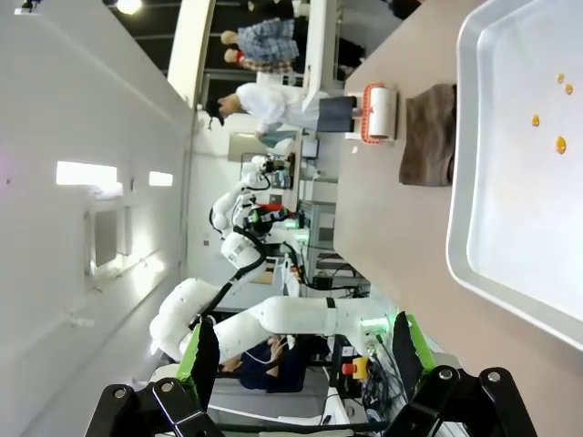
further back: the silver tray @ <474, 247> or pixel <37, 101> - Pixel <37, 101>
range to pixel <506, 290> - 11.9 in
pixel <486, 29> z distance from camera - 13.0 in
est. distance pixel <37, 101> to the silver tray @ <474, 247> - 93.0 in
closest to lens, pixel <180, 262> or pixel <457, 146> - Pixel <457, 146>
